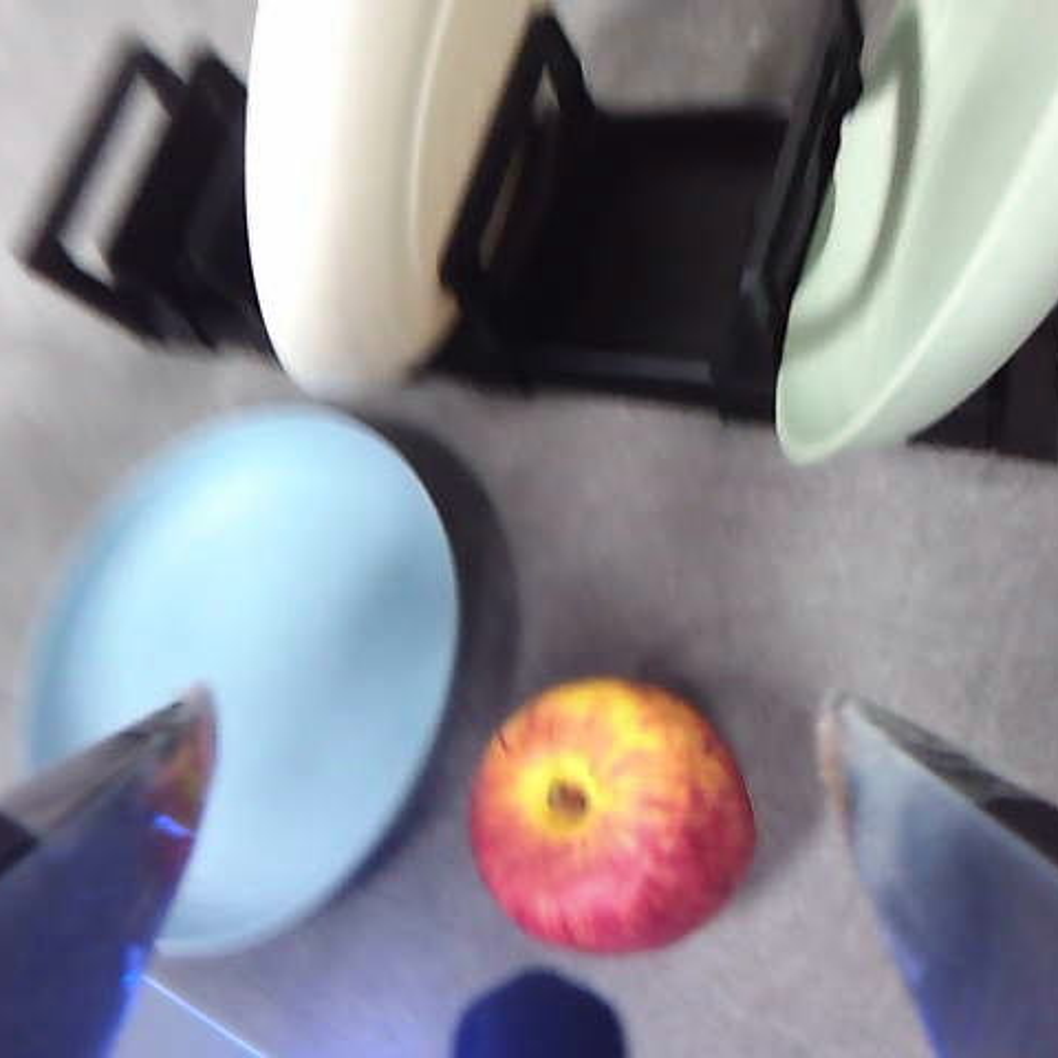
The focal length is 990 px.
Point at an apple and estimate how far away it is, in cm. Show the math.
Position in the image: (611, 805)
Edges: (612, 679), (612, 951)
Apparent span = 951 − 679 = 272 px
Real span ≈ 6.6 cm
Distance = focal length × real span ÷ apparent span = 990 × 6.6 ÷ 272 = 24.0 cm
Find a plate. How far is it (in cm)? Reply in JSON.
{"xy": [270, 567], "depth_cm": 40.1}
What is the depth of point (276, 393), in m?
0.44
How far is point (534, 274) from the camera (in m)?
0.37
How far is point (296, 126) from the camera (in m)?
0.23
